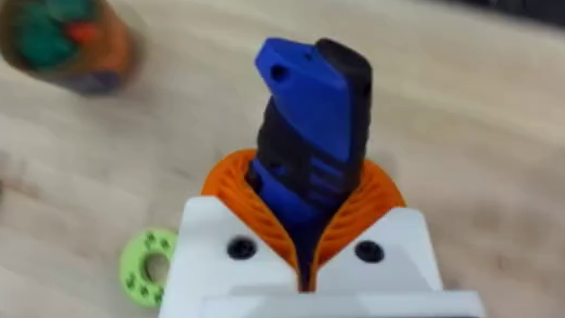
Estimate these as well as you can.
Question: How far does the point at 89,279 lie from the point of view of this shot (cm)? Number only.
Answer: 51.0

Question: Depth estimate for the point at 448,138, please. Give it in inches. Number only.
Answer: 19.9

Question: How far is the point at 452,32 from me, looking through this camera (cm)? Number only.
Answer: 52.4

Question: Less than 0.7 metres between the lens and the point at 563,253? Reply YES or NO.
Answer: YES.

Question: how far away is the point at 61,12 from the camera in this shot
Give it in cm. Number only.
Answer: 48.3

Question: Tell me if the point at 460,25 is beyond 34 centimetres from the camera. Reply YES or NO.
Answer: YES.

